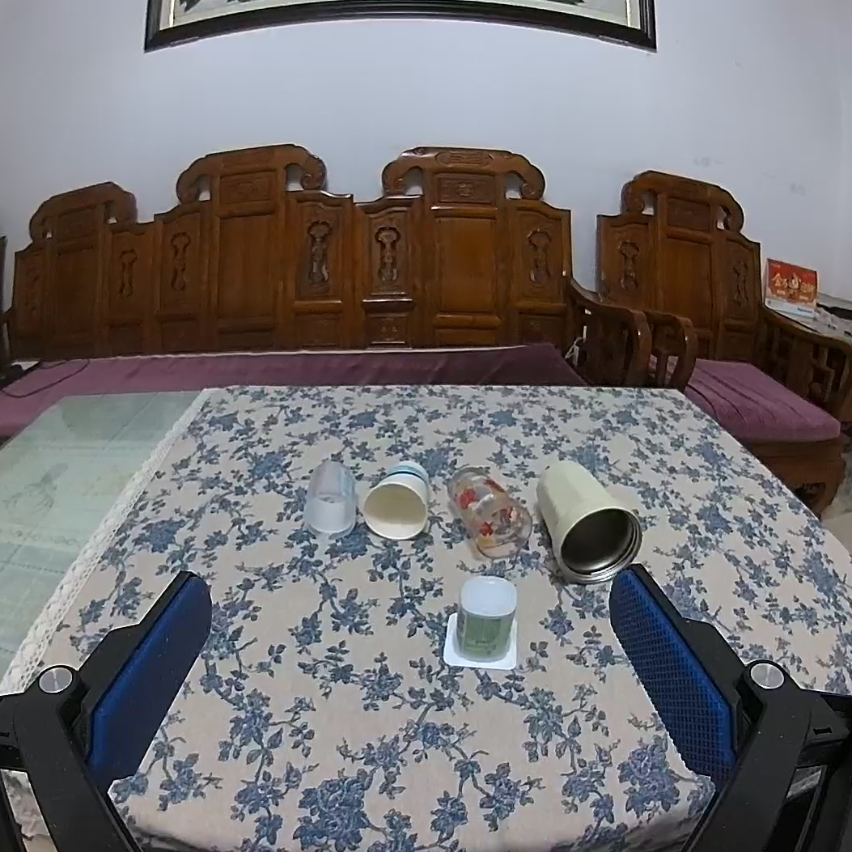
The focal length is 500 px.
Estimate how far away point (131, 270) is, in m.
1.485
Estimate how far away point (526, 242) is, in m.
1.488
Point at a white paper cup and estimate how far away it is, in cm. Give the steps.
Pixel: (396, 502)
Endpoints: (366, 498), (428, 502)
Apparent size = sqrt((428 - 366)^2 + (502 - 498)^2) = 62 px
True size ≈ 6.7 cm
Depth = focal length * true size / apparent size = 500 * 6.7 / 62 = 54.0 cm
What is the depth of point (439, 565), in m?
0.506
